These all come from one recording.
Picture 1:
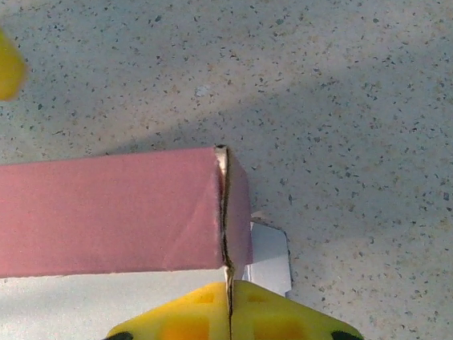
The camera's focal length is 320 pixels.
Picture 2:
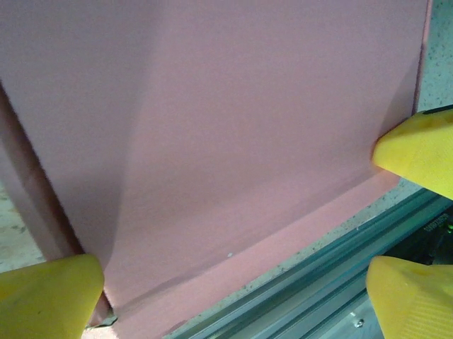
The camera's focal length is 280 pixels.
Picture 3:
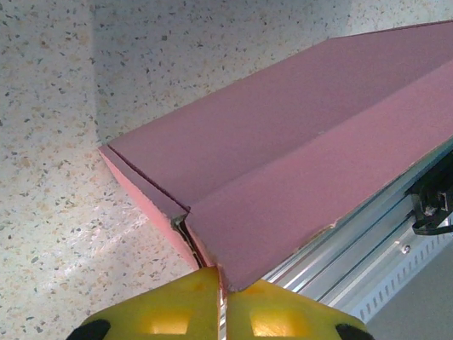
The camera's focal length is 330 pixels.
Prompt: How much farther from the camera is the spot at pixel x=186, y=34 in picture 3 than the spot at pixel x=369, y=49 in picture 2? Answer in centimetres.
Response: 7 cm.

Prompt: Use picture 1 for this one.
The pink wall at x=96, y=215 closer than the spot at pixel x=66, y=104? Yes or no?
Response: Yes.

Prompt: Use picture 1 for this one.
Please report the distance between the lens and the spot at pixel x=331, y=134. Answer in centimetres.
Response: 20 cm.

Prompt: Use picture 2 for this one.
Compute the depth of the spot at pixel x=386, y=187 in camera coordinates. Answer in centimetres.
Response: 18 cm.

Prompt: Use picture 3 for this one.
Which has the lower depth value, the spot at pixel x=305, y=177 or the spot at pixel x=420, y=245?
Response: The spot at pixel x=305, y=177.

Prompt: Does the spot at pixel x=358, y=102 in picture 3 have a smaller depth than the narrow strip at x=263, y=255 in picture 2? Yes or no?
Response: Yes.

